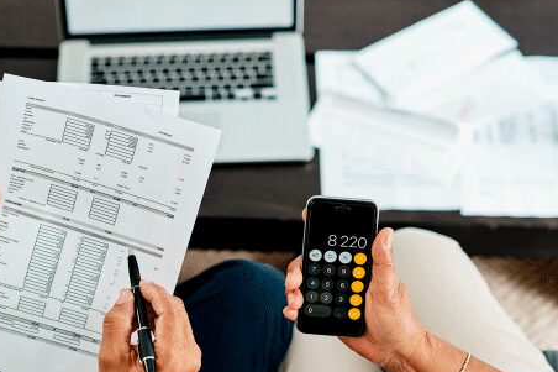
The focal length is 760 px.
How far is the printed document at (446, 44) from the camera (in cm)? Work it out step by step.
Endpoints: (371, 80), (494, 22)
Physical span ≈ 21.1 cm
Span in pixels = √((494 − 371)² + (80 − 22)²) = 136 px
Depth = focal length × physical span ÷ span in pixels = 760 × 21.1 ÷ 136 = 117.9 cm
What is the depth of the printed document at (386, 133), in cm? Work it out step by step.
Endpoints: (311, 118), (462, 157)
Physical span ≈ 22.3 cm
Span in pixels = √((462 − 311)² + (157 − 118)²) = 156 px
Depth = focal length × physical span ÷ span in pixels = 760 × 22.3 ÷ 156 = 108.6 cm
